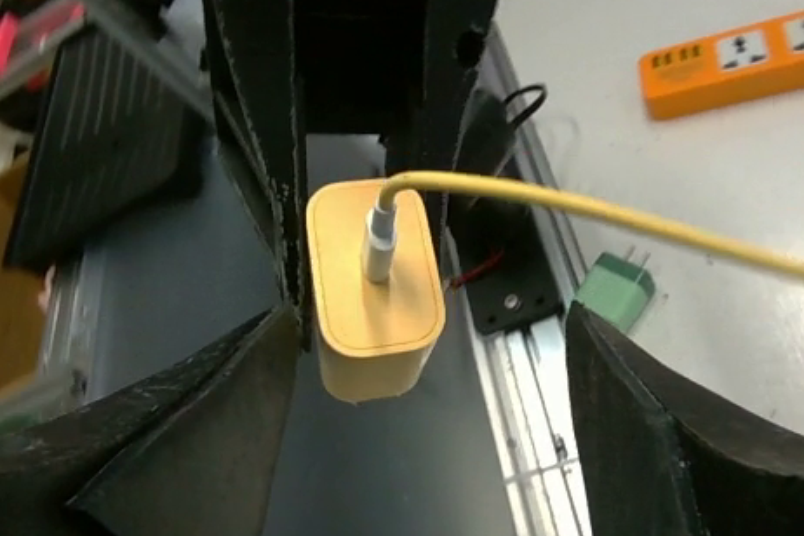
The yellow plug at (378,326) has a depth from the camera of 14.9 cm.
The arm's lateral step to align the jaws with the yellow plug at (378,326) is 1.1 cm to the left.
